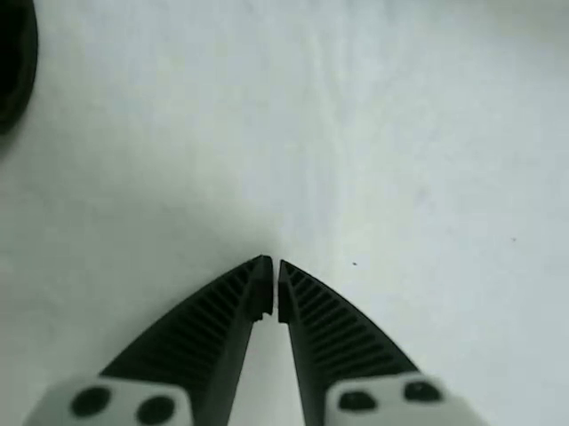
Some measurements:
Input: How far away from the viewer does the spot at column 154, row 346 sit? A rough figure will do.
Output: about 9 cm
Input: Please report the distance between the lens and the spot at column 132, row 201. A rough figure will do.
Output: about 12 cm
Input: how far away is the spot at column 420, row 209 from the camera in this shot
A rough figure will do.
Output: about 14 cm
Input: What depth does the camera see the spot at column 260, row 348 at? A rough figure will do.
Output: about 13 cm
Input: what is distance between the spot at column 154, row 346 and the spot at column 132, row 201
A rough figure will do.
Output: about 5 cm
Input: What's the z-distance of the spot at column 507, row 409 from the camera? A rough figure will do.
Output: about 15 cm
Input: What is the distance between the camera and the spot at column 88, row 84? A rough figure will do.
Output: about 12 cm
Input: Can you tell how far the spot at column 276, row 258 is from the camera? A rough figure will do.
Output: about 13 cm
